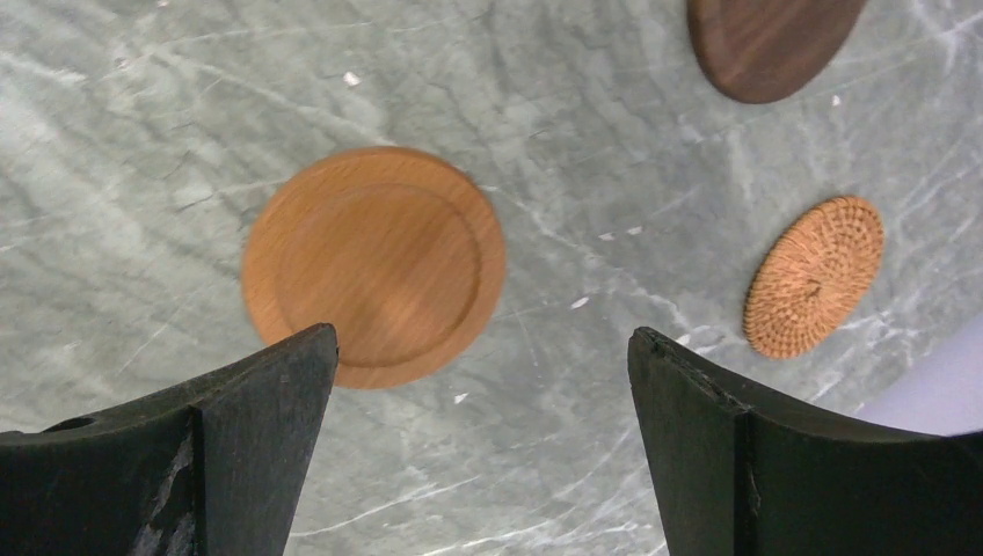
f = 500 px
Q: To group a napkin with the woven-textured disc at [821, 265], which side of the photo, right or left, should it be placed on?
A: right
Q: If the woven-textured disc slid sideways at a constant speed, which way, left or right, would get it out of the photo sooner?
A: right
